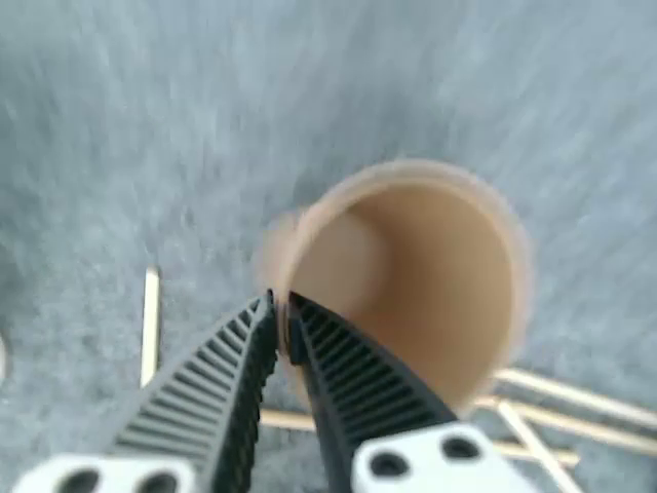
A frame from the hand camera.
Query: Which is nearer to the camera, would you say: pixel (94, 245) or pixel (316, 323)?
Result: Should be pixel (316, 323).
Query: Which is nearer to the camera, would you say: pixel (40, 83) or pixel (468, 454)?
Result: Should be pixel (468, 454).
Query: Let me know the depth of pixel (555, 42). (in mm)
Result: It's 211 millimeters away.
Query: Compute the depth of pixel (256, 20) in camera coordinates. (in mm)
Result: 206 millimeters from the camera.
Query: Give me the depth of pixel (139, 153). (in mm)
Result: Looks like 204 millimeters.
